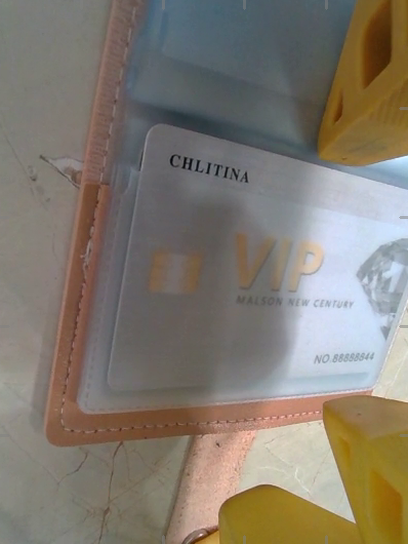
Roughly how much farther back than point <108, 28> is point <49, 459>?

2.3cm

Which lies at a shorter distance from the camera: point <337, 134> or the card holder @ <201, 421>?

point <337, 134>

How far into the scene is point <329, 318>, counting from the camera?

11.0cm

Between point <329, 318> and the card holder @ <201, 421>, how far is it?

4.4cm

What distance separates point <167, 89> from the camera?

7.5cm

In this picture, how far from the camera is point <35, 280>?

7.7cm

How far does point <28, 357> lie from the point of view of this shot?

8.1cm

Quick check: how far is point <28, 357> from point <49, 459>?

2.9cm

